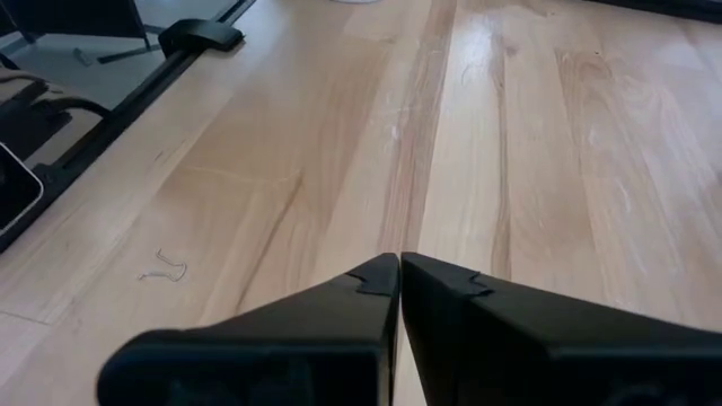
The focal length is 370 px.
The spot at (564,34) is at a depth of 35 cm.
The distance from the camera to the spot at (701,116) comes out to 28 cm.
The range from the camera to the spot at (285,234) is 18 cm.
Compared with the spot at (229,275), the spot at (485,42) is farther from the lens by 16 cm.
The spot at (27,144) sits 17 cm from the camera.
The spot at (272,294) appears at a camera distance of 16 cm.
